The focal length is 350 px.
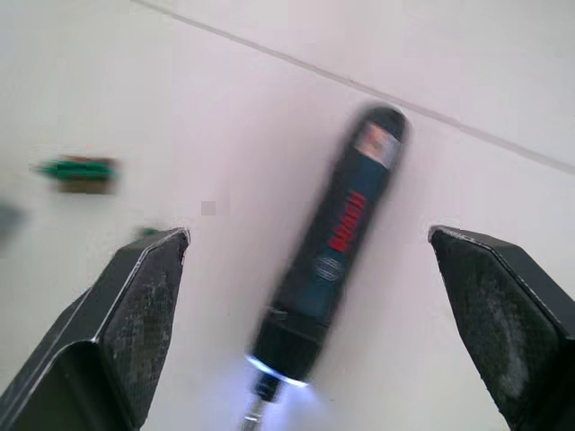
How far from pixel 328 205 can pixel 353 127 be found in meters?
0.055

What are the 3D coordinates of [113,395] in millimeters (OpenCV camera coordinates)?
(-31, 33, 62)

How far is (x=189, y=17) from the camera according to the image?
0.836 feet

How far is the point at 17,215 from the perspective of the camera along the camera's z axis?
20.8 centimetres

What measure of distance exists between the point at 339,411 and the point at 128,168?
180 mm

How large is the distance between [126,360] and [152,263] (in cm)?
2.0

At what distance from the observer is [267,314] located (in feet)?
0.586

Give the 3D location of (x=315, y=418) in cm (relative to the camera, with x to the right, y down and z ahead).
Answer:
(1.4, 10.4, 17.6)

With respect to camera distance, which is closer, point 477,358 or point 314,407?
point 477,358

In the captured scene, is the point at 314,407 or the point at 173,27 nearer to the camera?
the point at 314,407

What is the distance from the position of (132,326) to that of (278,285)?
134mm

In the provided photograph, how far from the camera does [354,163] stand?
0.197 metres

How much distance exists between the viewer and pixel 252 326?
19.2cm

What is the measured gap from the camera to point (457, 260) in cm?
8.8

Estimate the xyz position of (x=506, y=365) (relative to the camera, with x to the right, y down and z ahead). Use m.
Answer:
(0.044, 0.031, 0.069)

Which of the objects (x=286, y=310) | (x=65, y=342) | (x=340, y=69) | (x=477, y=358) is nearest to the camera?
(x=65, y=342)

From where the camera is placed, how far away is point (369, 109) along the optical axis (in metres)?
0.216

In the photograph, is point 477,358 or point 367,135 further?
point 367,135

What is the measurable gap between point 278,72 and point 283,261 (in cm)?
12.9

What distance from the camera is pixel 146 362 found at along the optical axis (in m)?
0.072

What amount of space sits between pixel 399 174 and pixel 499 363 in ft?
0.505

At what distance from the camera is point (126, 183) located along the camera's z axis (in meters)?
0.210

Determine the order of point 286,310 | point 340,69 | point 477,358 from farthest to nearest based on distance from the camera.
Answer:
point 340,69 → point 286,310 → point 477,358
